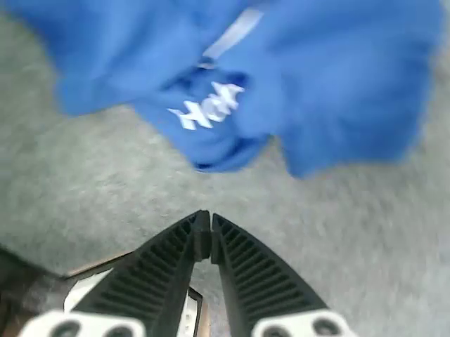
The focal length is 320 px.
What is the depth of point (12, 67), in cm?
20.8
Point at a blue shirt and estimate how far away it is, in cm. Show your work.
Position in the image: (317, 84)
Opposite edges: (58, 88), (429, 88)
Size in the image = 429 − 58 = 371 px
True size ≈ 24.5 cm
Depth = focal length × true size / size in the image = 320 × 24.5 / 371 = 21.1 cm
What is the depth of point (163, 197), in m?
0.237
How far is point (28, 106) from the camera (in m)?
0.215
